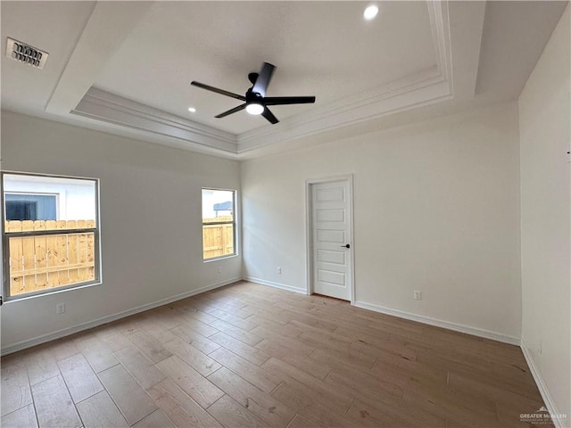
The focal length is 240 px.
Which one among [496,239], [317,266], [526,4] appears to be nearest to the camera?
[526,4]

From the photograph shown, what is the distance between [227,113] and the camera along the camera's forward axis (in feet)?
8.93

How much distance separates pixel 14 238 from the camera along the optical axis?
276 cm

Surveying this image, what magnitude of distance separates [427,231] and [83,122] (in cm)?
472

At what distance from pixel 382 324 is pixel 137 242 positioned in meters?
3.80

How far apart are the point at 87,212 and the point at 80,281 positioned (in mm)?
944

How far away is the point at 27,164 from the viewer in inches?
109

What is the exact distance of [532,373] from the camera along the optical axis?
2.14 meters

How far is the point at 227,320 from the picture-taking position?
3.34 meters

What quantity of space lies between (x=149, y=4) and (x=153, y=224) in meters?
3.15

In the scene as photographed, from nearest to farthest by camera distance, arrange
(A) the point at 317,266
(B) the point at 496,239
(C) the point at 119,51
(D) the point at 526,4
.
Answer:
(D) the point at 526,4 < (C) the point at 119,51 < (B) the point at 496,239 < (A) the point at 317,266

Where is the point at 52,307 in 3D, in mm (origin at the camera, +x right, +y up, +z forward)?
(-2893, -1156, 2918)

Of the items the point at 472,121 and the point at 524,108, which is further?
the point at 472,121

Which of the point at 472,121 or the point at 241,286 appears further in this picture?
the point at 241,286

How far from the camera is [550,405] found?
1740 mm

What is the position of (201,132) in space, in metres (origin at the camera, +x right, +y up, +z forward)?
(-1.43, 1.39, 4.00)

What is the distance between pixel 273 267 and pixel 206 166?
2436 millimetres

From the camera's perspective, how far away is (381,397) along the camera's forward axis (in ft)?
6.34

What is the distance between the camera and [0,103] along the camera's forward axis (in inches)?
98.3

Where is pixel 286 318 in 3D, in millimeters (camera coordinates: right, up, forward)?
(19, -1504, 3377)

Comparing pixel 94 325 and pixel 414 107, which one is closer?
pixel 414 107

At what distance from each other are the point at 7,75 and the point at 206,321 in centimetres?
327

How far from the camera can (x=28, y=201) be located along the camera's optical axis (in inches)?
112
